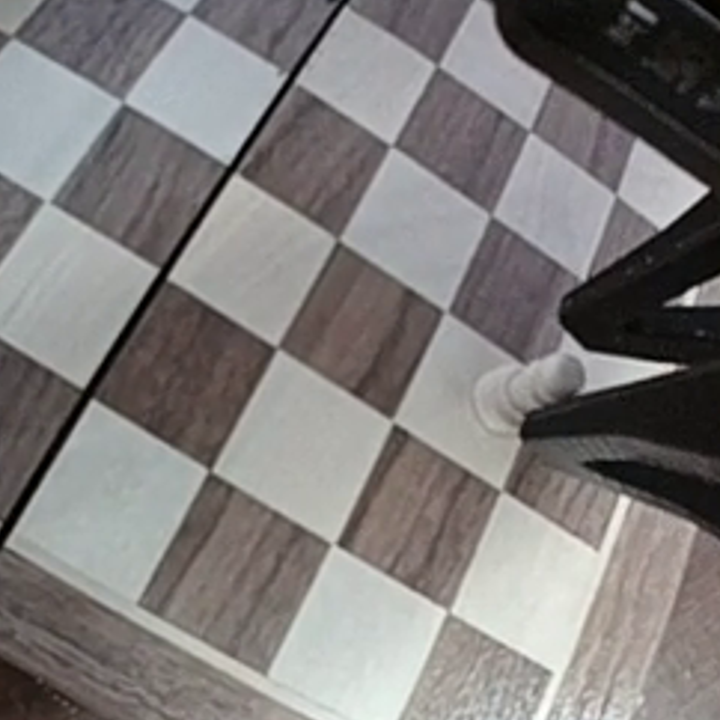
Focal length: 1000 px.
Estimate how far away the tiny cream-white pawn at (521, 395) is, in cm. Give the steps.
True span ≈ 2.5 cm
Edges: (481, 416), (582, 365)
Span in pixels = √((582 - 481)² + (416 - 365)²) = 113 px
Depth = focal length × true span / span in pixels = 1000 × 2.5 / 113 = 22.1 cm
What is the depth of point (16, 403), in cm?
19.1
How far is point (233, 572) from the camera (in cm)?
19.5
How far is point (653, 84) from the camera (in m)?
0.098
